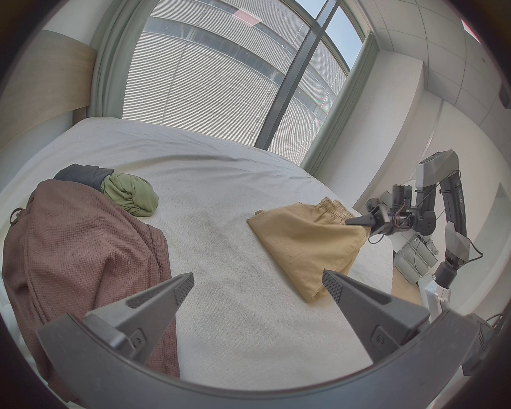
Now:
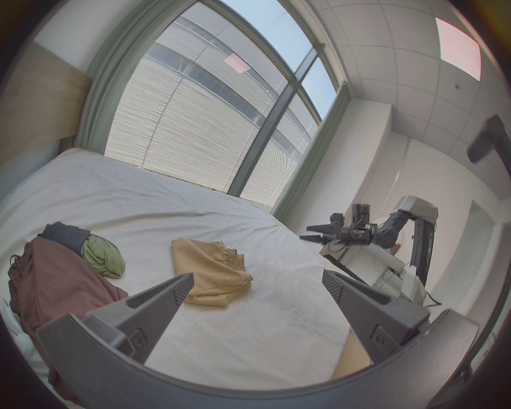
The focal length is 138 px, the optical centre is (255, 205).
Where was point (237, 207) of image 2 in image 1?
[268, 158]
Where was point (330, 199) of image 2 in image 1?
[362, 157]
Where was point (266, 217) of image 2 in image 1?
[297, 170]
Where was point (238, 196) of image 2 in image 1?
[265, 149]
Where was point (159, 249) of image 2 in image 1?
[196, 186]
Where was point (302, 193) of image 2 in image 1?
[331, 149]
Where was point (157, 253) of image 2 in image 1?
[195, 189]
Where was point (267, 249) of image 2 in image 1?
[306, 196]
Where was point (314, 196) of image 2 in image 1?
[344, 152]
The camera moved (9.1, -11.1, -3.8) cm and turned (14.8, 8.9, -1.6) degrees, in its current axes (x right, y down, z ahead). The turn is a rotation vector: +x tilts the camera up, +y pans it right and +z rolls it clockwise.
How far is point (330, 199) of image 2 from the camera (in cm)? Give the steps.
In image 1: (362, 157)
Lens distortion: too large to triangulate
Estimated depth ≈ 192.9 cm
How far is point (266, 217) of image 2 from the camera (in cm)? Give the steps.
In image 1: (297, 170)
Lens distortion: small
Corrected for the turn = (297, 170) rotated by (-14.8, -8.9, 1.6) degrees = (274, 208)
Shift in y = 208 - 217 = -9 px, too small to triangulate
Estimated depth ≈ 140.6 cm
